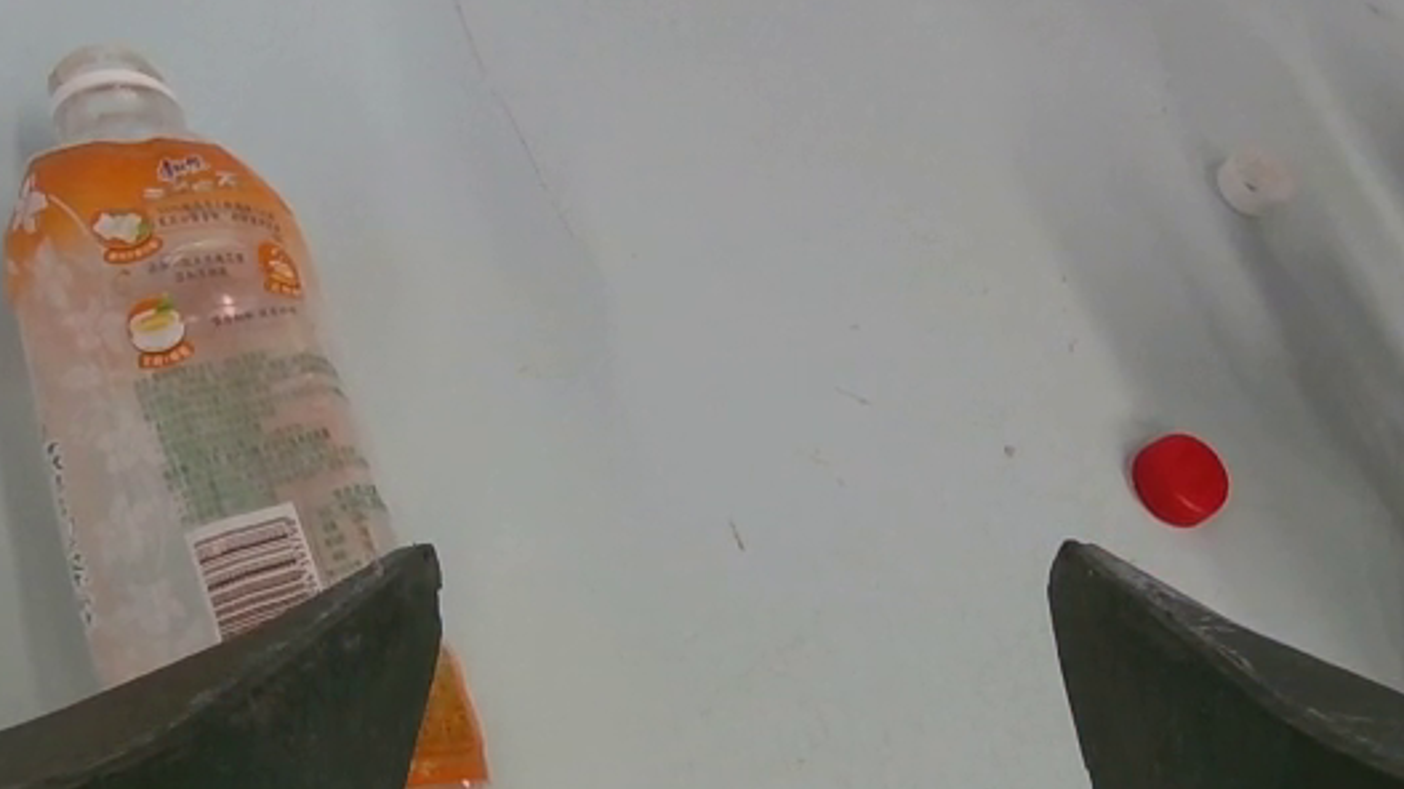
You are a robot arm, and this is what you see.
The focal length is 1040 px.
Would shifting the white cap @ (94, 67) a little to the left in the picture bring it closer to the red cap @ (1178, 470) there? no
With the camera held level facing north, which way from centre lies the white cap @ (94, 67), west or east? west
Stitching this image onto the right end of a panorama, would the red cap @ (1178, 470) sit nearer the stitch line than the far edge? no
